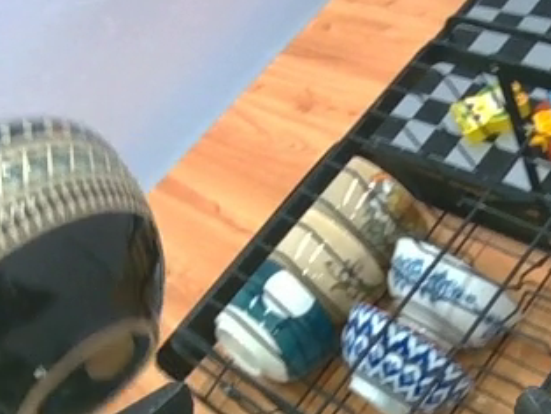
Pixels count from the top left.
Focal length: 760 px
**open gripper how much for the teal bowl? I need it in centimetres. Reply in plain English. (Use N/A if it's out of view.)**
9.5 cm, roughly.

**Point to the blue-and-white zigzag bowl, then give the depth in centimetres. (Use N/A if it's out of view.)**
(399, 362), 55.3 cm

